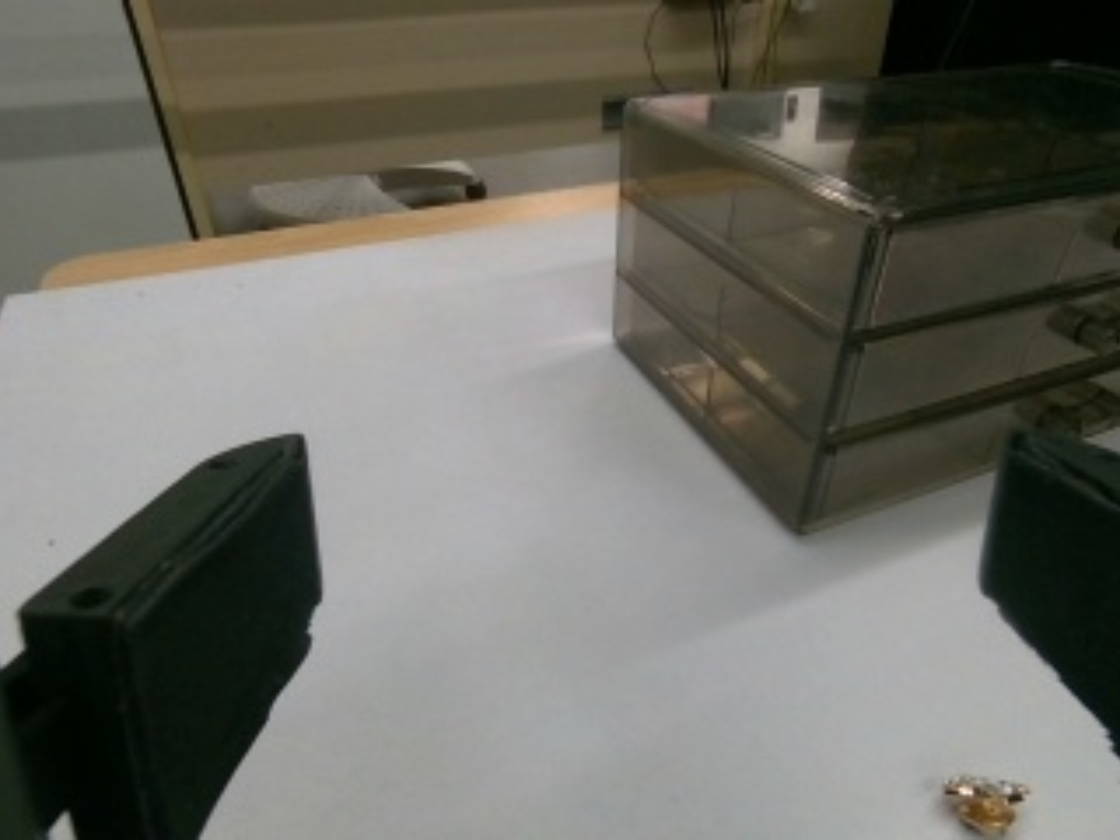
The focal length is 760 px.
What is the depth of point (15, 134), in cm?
112.0
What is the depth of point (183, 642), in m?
0.066
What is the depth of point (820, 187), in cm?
19.7
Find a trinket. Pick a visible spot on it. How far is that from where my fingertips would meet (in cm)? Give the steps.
Where the fingertips would meet: pixel (635, 470), depth: about 11.4 cm
Trinket: pixel (985, 799), depth: about 16.7 cm
Ahead = object depth - fingertip depth = 16.7 - 11.4 = 5.3 cm
Right of the fingertips: about 8.2 cm
Down from the fingertips: about 7.7 cm
Distance = sqrt(ahead^2 + right^2 + down^2) = sqrt(5.3^2 + 8.2^2 + 7.7^2) = 12.4 cm
